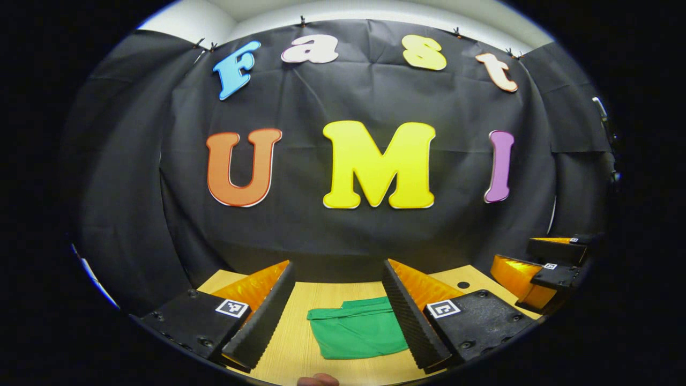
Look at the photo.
Q: How much distance separates the camera from the spot at pixel (294,120)?
Options: 60 cm | 28 cm | 41 cm
A: 41 cm
Q: What's the z-distance of the spot at pixel (427,98) from the camera?
Options: 15 cm | 25 cm | 40 cm | 10 cm
A: 40 cm
Q: distance the spot at pixel (320,225) and the spot at pixel (289,187)
Options: 9 cm | 14 cm
A: 14 cm
Q: Give the depth of the spot at pixel (321,125) relative to the camera.
Options: 28 cm | 60 cm | 20 cm | 41 cm
A: 41 cm
Q: How much distance separates the camera from the spot at pixel (320,225)?
Options: 45 cm | 11 cm | 18 cm | 28 cm
A: 45 cm
Q: i need the depth for the spot at pixel (384,202)
Options: 5 cm | 22 cm | 45 cm | 11 cm
A: 45 cm
